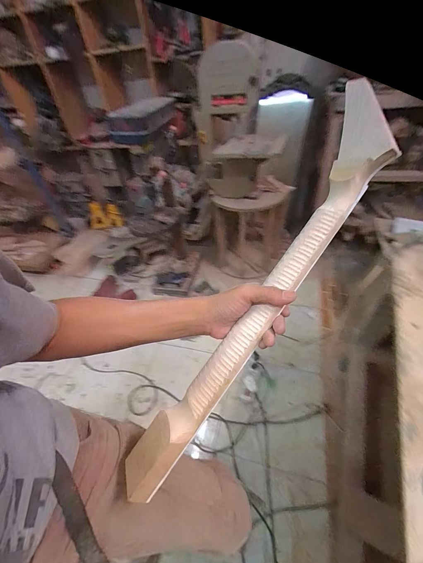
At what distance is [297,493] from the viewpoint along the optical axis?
0.838 m

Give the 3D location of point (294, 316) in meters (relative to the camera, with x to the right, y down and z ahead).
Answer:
(0.444, 0.187, 1.357)

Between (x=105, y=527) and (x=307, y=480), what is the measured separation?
74.8 centimetres

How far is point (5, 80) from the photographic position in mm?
1789

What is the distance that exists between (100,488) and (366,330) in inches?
35.60

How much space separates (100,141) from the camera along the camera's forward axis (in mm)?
1876

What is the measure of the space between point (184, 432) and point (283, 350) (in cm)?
96.4

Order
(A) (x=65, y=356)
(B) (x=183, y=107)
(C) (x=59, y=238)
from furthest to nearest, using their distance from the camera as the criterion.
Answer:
(C) (x=59, y=238) > (B) (x=183, y=107) > (A) (x=65, y=356)

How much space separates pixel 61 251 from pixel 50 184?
2.369 ft

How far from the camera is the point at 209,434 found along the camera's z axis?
0.994 m

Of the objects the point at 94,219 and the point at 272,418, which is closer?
the point at 272,418

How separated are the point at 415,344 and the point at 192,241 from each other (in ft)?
4.911

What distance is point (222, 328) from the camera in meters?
0.357

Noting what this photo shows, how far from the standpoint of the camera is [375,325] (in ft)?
2.921

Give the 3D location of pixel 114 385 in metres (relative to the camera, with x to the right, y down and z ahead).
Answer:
(-0.457, 0.492, 1.199)

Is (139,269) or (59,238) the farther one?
(59,238)

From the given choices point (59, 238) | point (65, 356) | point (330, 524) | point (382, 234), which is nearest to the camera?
point (65, 356)

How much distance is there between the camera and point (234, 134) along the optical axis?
129.9cm

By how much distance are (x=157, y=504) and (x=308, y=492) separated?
26.27 inches

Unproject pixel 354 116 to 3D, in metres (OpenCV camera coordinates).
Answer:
(0.194, -0.223, 0.343)

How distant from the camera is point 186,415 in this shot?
34.4 cm

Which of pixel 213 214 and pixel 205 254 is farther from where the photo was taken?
pixel 205 254

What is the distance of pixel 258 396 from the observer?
3.451 feet
